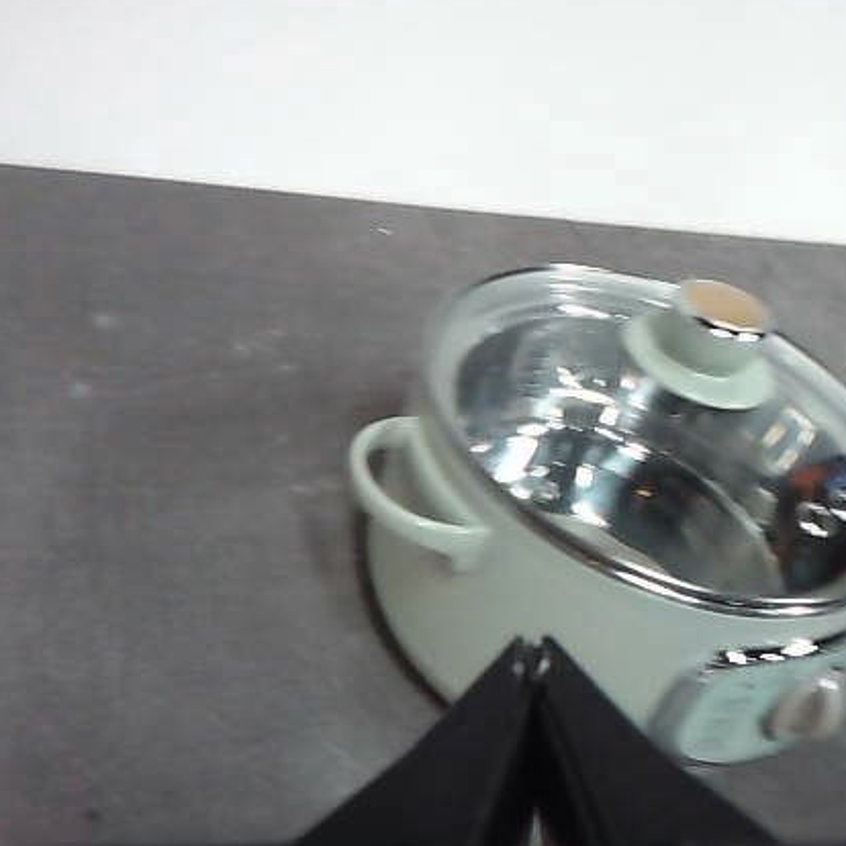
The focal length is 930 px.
Input: The gripper must shift which way to line up with the pot at column 558, row 605, left or right?
A) right
B) left
Output: A
Input: Looking down the gripper's axis, how far ahead of the tips is the pot at column 558, row 605?
A) 11 cm
B) 19 cm
C) 4 cm
D) 6 cm
Output: B
